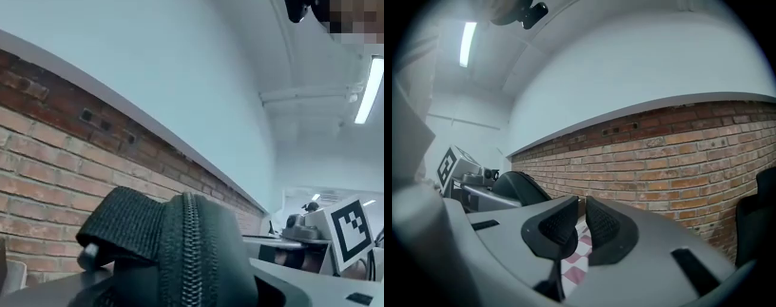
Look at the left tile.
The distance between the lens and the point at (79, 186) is 39.9 cm.
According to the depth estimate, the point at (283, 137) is 265.2 cm from the camera.
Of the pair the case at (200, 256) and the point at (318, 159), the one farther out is the point at (318, 159).
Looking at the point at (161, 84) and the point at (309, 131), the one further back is the point at (309, 131).
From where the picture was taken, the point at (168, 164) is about 73.2 cm away.
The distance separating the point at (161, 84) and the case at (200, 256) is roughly 60.1 cm.
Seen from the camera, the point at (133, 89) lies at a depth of 45.4 cm.
